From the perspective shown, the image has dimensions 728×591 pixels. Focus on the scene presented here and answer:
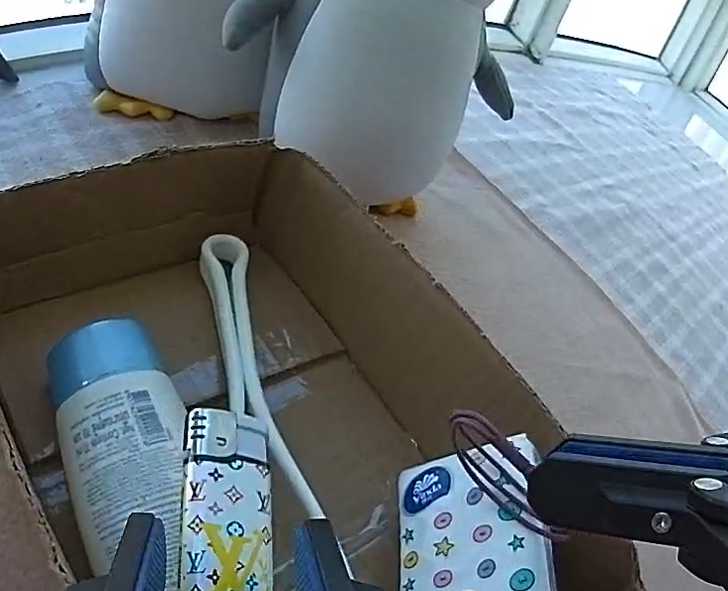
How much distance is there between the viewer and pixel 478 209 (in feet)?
1.437

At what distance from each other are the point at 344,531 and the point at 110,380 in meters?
0.104

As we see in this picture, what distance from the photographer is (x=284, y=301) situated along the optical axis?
295 millimetres

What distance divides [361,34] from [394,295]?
0.140 m

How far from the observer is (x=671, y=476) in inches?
5.06

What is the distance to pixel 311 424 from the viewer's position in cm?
25.2

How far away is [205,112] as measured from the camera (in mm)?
396

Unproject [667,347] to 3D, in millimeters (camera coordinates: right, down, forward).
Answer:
(229, 31, 418)

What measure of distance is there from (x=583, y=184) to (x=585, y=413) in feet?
0.977

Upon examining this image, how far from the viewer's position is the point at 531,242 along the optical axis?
1.421 ft

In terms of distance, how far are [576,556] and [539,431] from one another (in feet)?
0.167

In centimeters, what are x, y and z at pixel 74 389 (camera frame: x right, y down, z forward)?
(-9.8, 3.1, 19.0)

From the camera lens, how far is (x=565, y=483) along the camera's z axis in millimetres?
145

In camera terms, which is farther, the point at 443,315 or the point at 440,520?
the point at 443,315

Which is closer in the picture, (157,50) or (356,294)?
(356,294)

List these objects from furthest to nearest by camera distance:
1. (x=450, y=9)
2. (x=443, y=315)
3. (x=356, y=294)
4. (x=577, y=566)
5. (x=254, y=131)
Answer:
(x=254, y=131) > (x=450, y=9) > (x=356, y=294) > (x=443, y=315) > (x=577, y=566)

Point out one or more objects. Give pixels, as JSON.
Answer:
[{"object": "lighter", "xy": [227, 589]}]

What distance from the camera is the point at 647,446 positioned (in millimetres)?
145
